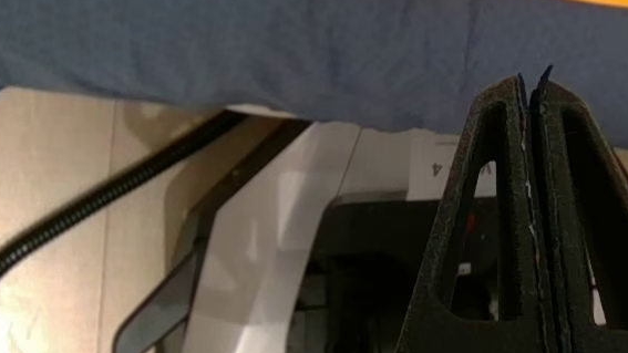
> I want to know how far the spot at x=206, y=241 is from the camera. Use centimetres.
65 cm
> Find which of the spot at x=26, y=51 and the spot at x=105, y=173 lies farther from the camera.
the spot at x=105, y=173
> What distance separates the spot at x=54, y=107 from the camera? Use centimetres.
81 cm
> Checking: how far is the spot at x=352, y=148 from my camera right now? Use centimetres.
64 cm
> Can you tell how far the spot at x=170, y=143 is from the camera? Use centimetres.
84 cm
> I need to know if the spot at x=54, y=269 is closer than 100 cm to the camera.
yes
